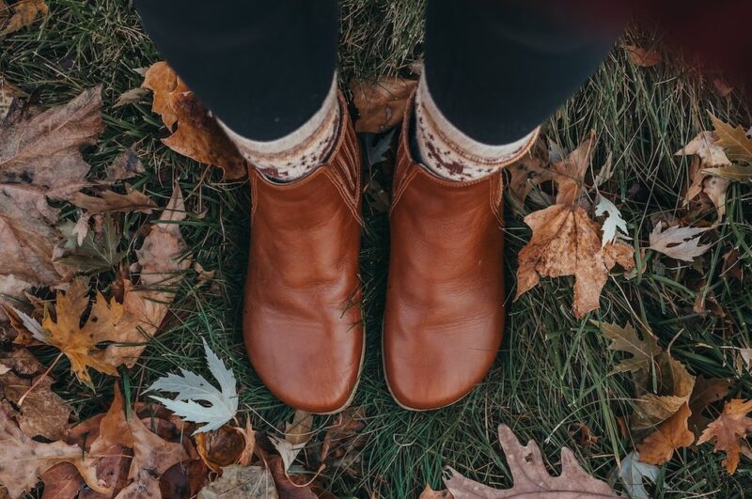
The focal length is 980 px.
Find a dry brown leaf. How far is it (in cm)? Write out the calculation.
Location: (156, 283)
Opposite edges: (120, 364), (180, 193)
Size in the image = sqrt((180 - 120)**2 + (364 - 193)**2) = 181 px
Physical size ~ 16.6 cm
Depth = focal length * physical size / size in the image = 980 * 16.6 / 181 = 89.9 cm
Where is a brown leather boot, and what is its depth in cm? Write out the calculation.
Location: (308, 281)
Opposite edges: (300, 408), (339, 98)
Size in the image = sqrt((339 - 300)**2 + (408 - 98)**2) = 312 px
Physical size ~ 27.1 cm
Depth = focal length * physical size / size in the image = 980 * 27.1 / 312 = 85.1 cm
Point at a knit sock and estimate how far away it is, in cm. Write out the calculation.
Location: (458, 145)
Opposite edges: (416, 124), (505, 165)
Size in the image = sqrt((505 - 416)**2 + (165 - 124)**2) = 98 px
Physical size ~ 6.8 cm
Depth = focal length * physical size / size in the image = 980 * 6.8 / 98 = 68.0 cm
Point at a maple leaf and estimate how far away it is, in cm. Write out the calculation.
Location: (191, 123)
Opposite edges: (147, 70), (237, 179)
Size in the image = sqrt((237 - 147)**2 + (179 - 70)**2) = 141 px
Physical size ~ 12.8 cm
Depth = focal length * physical size / size in the image = 980 * 12.8 / 141 = 89.0 cm
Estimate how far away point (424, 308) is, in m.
0.85
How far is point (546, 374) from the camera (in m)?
0.88
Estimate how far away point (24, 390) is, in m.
0.87
